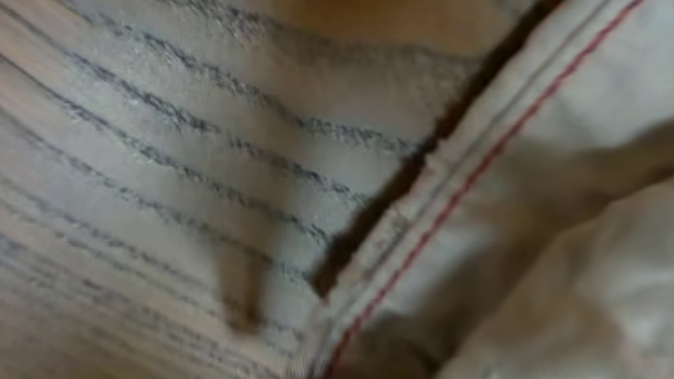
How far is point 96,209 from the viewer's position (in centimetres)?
9.6

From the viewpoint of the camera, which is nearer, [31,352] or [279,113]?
[279,113]

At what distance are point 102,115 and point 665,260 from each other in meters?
0.079

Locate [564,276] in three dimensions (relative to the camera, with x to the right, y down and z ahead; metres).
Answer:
(0.031, 0.012, 0.077)

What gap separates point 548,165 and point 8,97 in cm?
7.4

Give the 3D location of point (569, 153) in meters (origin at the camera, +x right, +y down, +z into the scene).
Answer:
(0.031, -0.005, 0.074)

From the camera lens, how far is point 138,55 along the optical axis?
0.082 m

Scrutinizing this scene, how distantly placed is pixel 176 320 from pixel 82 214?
24mm

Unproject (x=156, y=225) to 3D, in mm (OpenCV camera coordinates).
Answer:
(-28, 6, 96)

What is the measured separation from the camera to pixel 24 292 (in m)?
0.107

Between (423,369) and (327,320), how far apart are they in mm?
16

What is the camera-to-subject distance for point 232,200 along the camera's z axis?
9.2cm

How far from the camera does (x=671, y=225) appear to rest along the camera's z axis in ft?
0.231

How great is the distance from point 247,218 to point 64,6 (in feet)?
0.121

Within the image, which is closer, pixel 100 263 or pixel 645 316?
pixel 645 316

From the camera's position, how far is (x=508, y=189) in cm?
7.8

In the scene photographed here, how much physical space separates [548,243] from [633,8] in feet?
0.105

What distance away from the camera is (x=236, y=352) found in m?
0.109

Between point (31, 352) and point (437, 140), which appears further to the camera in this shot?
point (31, 352)

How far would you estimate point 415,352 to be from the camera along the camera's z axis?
0.289 ft

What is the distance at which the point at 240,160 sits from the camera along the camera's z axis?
0.089m
